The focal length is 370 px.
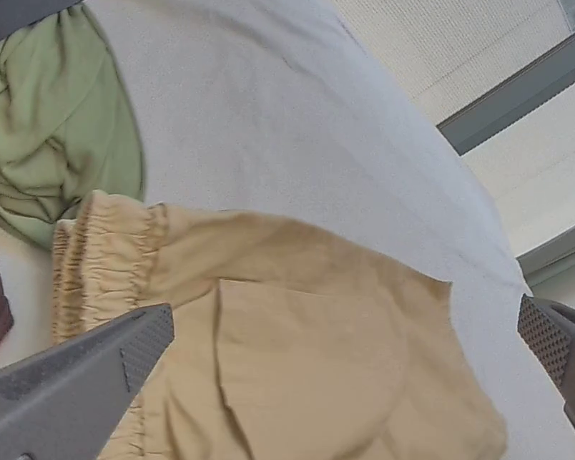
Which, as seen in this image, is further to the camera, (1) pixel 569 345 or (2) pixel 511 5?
(2) pixel 511 5

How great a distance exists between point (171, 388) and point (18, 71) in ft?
0.538

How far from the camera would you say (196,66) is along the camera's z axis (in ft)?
1.056

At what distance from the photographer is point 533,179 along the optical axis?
1516 millimetres

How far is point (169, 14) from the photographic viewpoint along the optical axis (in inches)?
12.42

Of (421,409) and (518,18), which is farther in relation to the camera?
(518,18)

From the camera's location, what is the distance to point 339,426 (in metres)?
0.215

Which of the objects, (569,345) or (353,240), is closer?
(569,345)

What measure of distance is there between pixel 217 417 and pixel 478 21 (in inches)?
54.56

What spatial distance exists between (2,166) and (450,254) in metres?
0.671

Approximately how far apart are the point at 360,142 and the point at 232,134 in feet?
0.969

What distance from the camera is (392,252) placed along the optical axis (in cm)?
47.5

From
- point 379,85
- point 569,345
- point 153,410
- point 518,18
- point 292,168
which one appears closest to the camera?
point 569,345

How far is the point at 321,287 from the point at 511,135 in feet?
4.718

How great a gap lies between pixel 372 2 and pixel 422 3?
175 millimetres

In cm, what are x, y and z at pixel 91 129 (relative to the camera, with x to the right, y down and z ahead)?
(-10.6, -4.8, 18.4)

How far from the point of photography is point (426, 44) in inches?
45.09

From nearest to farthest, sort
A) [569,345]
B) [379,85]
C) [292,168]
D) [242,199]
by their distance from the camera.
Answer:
[569,345]
[242,199]
[292,168]
[379,85]

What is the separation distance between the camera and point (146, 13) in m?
0.289

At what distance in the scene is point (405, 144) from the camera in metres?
0.781

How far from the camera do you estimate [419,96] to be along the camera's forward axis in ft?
4.352

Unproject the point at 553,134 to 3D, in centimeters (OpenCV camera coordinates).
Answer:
(113.5, -35.4, 130.5)

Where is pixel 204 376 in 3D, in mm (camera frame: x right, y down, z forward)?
(-40, 71, 180)
